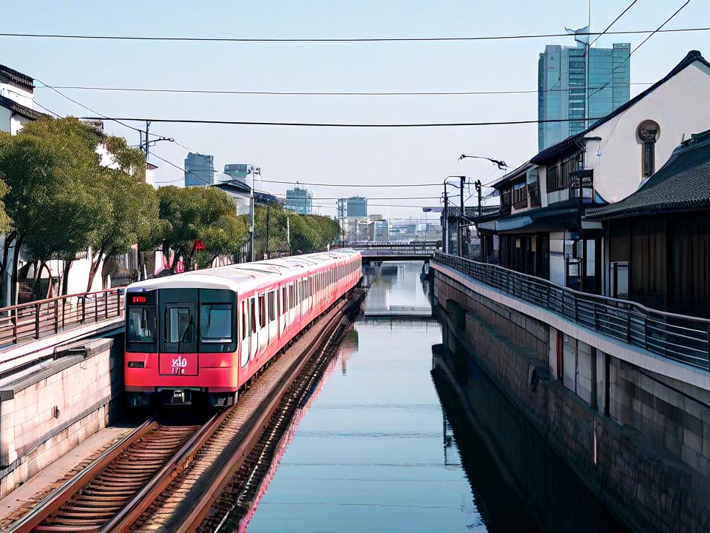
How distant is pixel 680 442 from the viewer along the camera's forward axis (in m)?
12.6

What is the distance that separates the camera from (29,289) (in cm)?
3253

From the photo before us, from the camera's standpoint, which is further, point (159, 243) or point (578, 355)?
point (159, 243)

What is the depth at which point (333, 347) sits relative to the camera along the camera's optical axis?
36034 mm

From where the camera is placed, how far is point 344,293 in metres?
53.2

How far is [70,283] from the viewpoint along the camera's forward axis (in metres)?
36.5

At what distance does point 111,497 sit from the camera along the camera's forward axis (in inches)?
478

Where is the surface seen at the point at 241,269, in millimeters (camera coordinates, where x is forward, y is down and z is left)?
(21733, 81, 2755)

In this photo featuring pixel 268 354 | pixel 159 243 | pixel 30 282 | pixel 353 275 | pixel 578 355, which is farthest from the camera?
pixel 353 275

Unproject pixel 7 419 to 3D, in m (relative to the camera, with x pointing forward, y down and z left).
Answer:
(12.00, 2.07, 4.72)

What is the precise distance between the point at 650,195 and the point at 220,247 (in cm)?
2735

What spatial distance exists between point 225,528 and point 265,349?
944 cm

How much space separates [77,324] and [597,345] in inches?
465

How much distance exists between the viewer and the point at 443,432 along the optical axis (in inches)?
880

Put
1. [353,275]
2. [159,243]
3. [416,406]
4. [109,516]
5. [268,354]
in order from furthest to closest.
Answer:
[353,275]
[159,243]
[416,406]
[268,354]
[109,516]

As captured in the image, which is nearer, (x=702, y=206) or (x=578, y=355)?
(x=702, y=206)

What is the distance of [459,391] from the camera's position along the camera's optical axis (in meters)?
28.2

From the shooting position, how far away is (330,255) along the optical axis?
46525 mm

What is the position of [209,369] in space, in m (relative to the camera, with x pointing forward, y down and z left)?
(16.70, 1.93, 2.71)

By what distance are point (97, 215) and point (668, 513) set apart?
17.5 metres

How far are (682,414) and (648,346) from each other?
1195 mm

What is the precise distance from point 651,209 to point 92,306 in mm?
14664

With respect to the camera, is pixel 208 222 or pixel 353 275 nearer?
pixel 208 222
